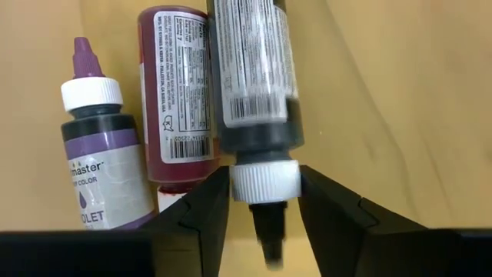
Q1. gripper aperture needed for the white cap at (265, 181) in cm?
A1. Approx. 1.4 centimetres.

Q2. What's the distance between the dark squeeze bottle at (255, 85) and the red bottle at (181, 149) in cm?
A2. Approx. 4.0 centimetres.

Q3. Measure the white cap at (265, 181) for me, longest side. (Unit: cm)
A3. Approx. 2.5 centimetres.

